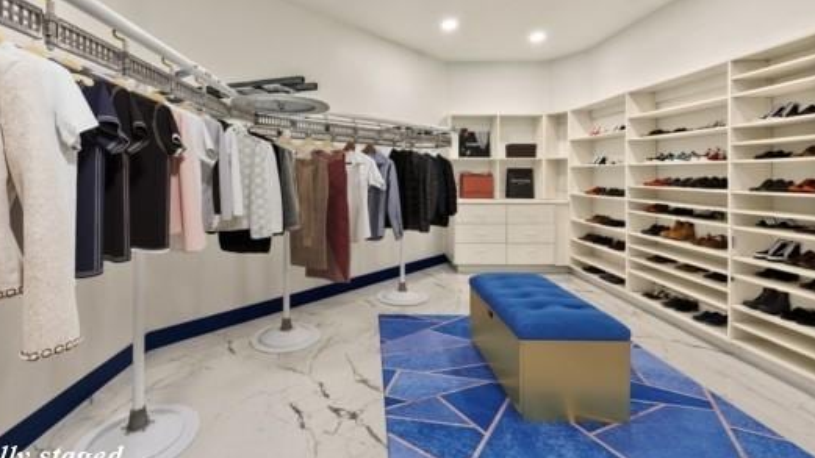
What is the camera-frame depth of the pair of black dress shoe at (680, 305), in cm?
324.0
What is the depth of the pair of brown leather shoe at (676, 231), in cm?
330.5
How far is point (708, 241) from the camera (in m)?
3.039
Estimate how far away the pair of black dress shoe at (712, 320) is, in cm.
294.3
